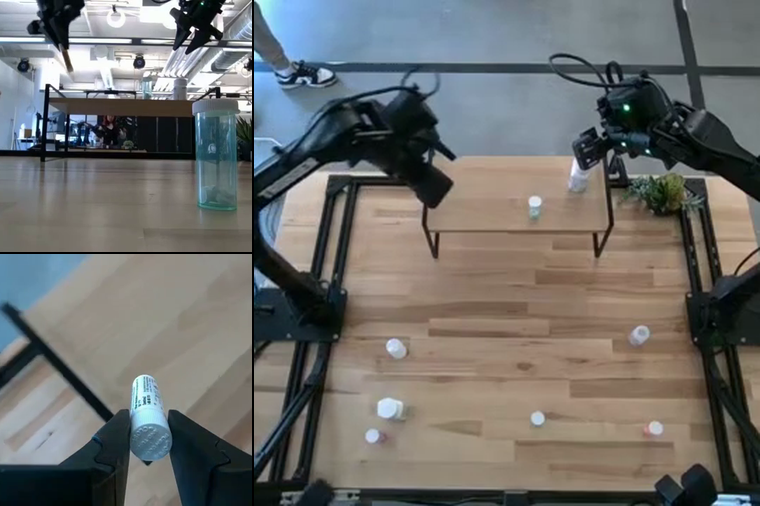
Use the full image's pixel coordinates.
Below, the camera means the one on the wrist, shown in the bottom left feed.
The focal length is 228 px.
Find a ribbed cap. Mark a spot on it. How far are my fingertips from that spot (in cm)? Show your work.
Where the fingertips would meet: pixel (152, 421), depth ≈ 11.0 cm
Ribbed cap: pixel (147, 415), depth ≈ 9.5 cm
Ahead = object depth - fingertip depth = 9.5 - 11.0 = -1.5 cm
Right of the fingertips ≈ -0.4 cm
Down from the fingertips ≈ -0.5 cm
Total distance = √(ahead² + right² + down²) = √((-1.5)² + (-0.4)² + (-0.5)²) = 1.6 cm
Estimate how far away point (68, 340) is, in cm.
24.0
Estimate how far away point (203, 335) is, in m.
0.245
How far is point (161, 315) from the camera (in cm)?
24.5
